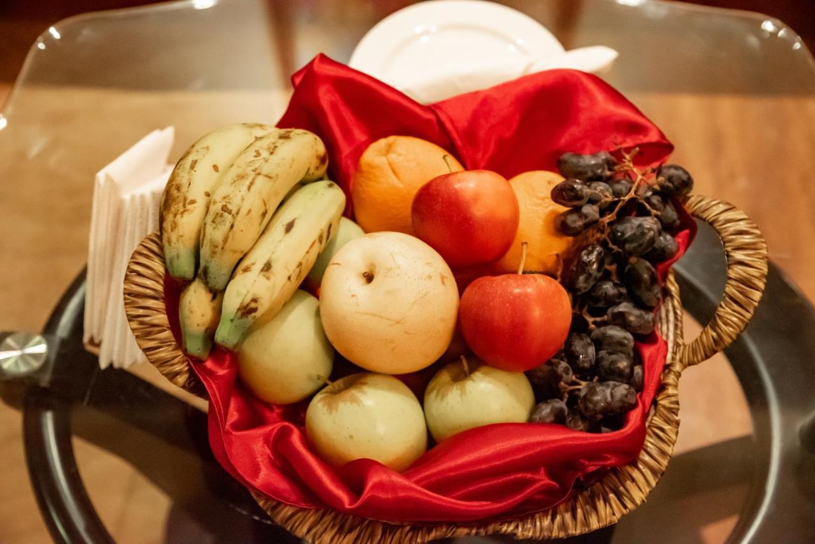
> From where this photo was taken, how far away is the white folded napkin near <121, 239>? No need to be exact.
63 centimetres
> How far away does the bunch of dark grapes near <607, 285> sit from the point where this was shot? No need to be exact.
56 centimetres
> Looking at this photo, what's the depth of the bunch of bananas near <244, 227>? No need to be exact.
52 centimetres
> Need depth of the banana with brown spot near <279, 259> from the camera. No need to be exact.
52 centimetres
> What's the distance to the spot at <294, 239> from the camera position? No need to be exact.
53 centimetres
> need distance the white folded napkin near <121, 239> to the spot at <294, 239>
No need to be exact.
17 centimetres
